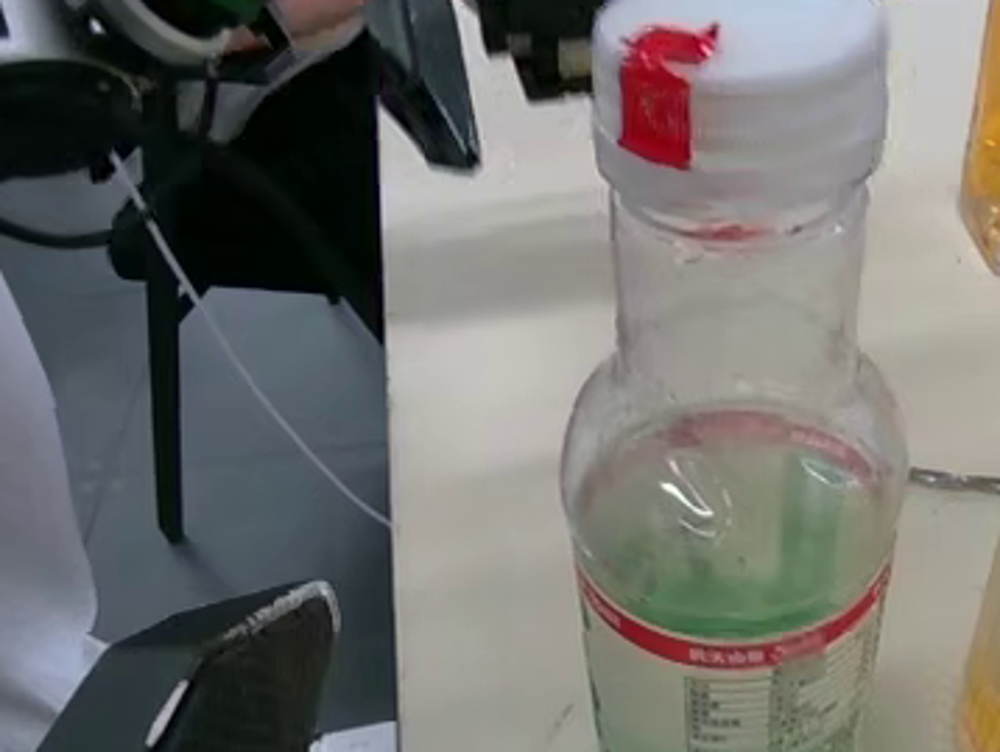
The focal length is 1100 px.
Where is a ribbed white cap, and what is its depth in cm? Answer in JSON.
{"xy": [775, 121], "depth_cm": 12.7}
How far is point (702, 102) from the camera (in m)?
0.13
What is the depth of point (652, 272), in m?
0.15
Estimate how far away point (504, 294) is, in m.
0.43
